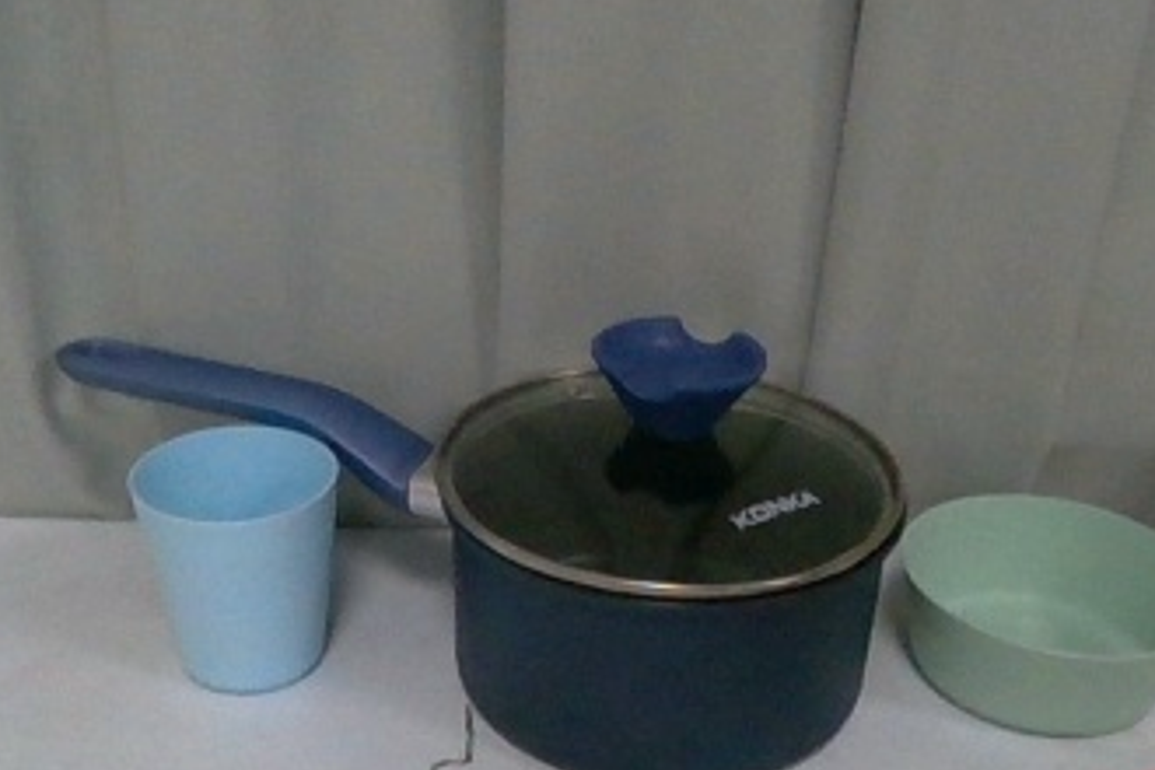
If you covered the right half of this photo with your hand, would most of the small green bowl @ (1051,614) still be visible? no
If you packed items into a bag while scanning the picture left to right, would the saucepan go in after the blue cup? yes
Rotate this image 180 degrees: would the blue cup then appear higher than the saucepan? no
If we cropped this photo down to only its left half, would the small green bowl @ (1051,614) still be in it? no
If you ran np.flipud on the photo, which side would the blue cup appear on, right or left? left
